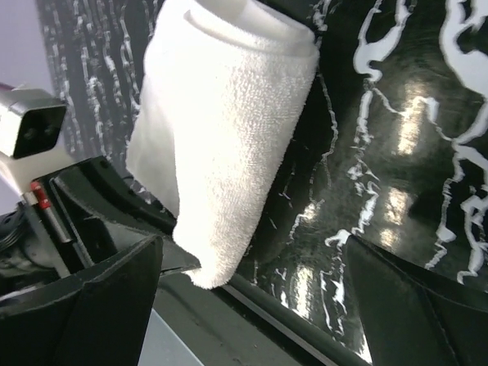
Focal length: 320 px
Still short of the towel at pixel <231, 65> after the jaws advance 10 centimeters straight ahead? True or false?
False
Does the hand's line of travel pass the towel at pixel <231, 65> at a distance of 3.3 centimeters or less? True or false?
False
